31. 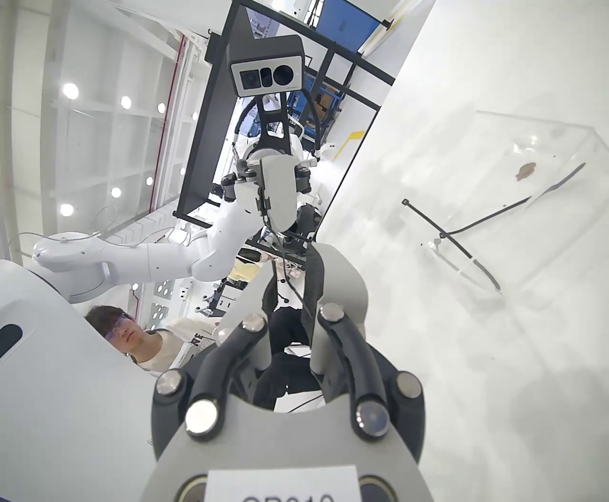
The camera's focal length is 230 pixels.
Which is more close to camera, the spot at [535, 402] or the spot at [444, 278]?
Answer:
The spot at [535, 402].
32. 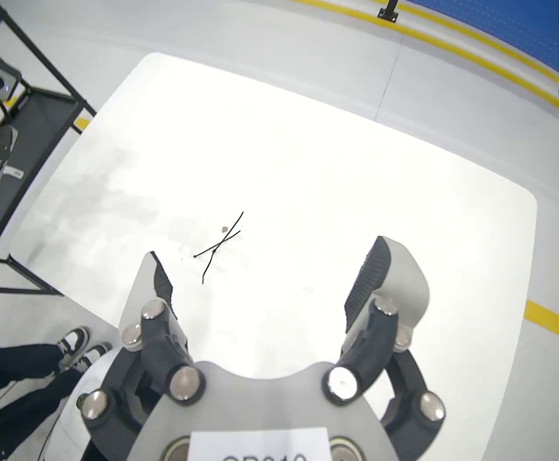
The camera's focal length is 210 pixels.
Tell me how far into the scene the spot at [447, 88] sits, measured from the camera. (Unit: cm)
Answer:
129.8 cm.
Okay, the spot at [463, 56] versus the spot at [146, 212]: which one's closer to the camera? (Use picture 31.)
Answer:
The spot at [463, 56].
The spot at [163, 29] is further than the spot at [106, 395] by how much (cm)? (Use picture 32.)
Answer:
127.7 cm.
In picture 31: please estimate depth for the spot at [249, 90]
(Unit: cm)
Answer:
21.3 cm.
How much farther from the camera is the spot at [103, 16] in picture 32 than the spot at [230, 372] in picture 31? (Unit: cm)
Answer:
132.3 cm.
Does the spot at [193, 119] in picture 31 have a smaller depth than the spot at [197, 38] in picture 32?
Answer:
No.
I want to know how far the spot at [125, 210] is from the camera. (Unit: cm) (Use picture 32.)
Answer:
41.6 cm.
